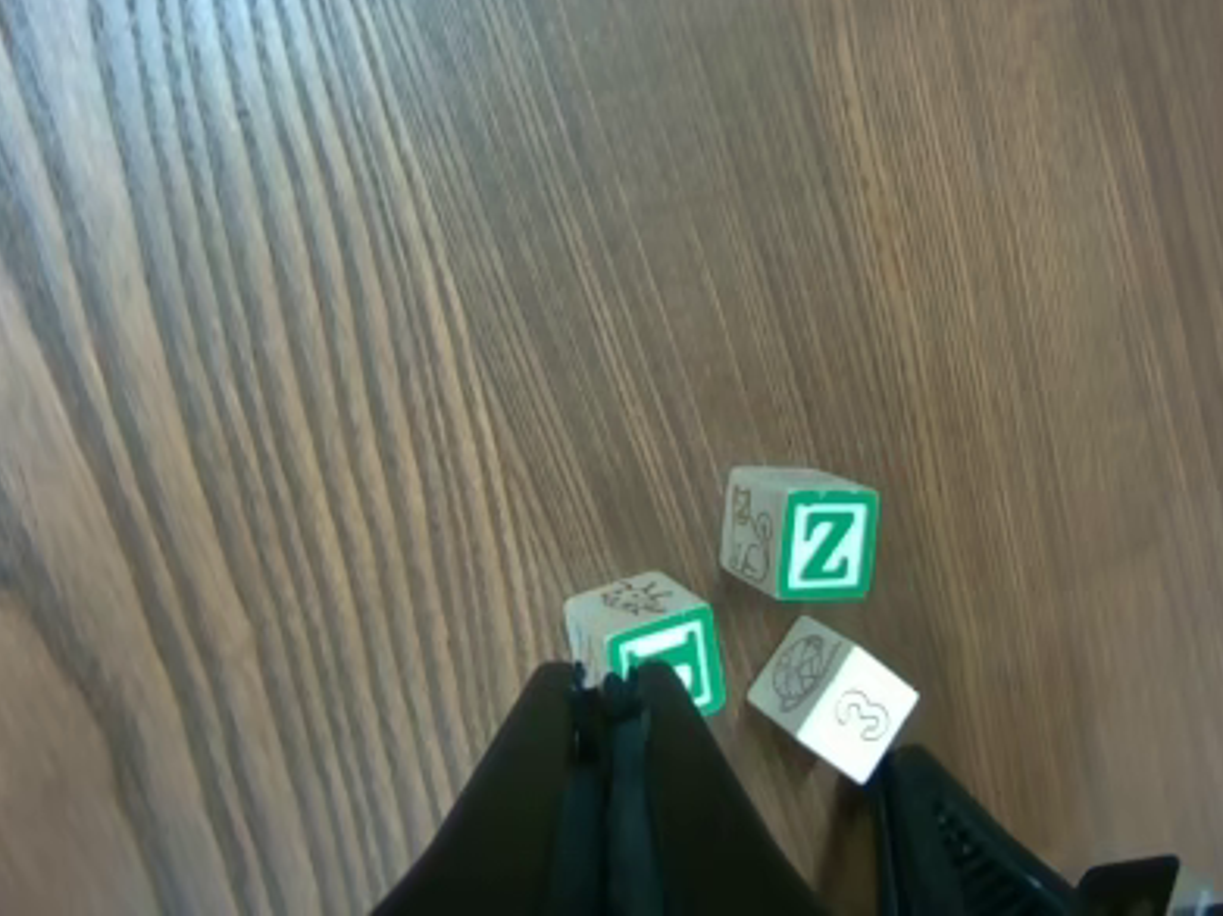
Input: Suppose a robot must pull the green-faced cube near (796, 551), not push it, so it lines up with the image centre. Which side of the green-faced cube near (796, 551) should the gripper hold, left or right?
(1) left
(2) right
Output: 1
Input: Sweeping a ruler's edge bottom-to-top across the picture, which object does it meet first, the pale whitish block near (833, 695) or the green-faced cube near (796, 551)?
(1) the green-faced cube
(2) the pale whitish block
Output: 2
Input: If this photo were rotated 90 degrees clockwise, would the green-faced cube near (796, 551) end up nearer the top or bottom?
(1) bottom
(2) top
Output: 1
